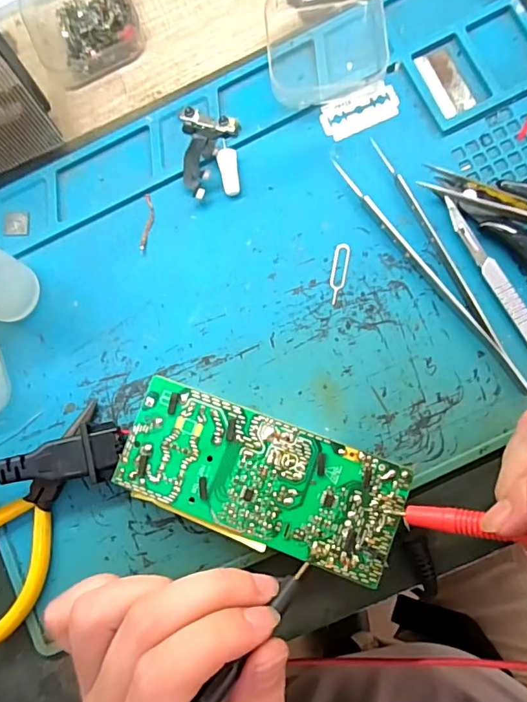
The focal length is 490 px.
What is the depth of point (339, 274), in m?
0.26
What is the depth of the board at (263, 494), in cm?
24.1
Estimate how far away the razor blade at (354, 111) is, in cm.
26.9
